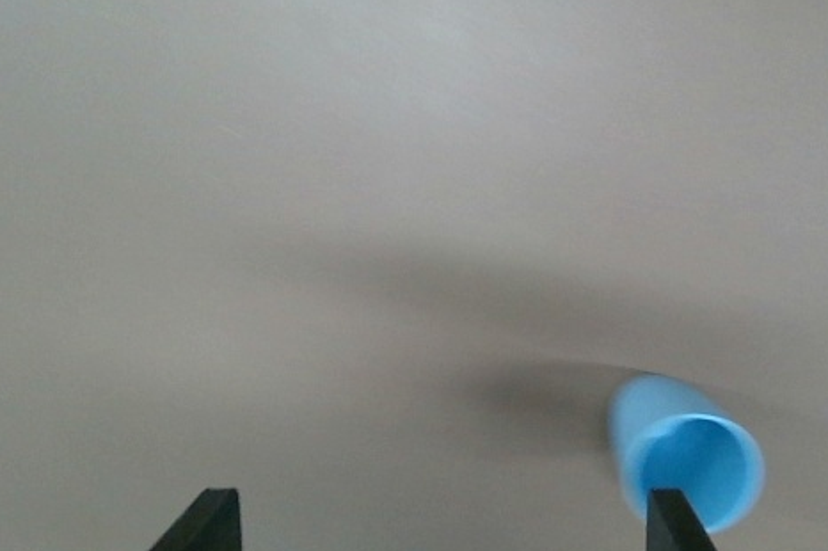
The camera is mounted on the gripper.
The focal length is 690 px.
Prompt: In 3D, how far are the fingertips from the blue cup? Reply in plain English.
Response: Straight-line range from the fingertips to the blue cup: 0.351 meters.

